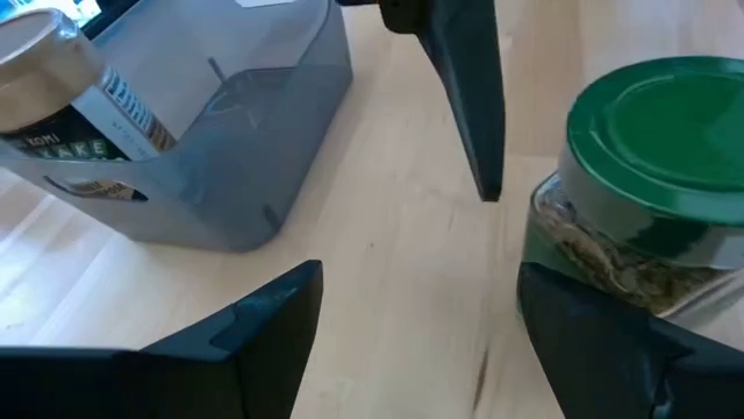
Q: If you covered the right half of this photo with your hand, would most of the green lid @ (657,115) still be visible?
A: No
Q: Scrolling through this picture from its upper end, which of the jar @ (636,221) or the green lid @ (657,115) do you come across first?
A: The green lid
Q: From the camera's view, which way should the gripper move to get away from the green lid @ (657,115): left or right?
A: Left
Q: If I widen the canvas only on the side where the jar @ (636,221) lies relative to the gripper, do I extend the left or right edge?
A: Right
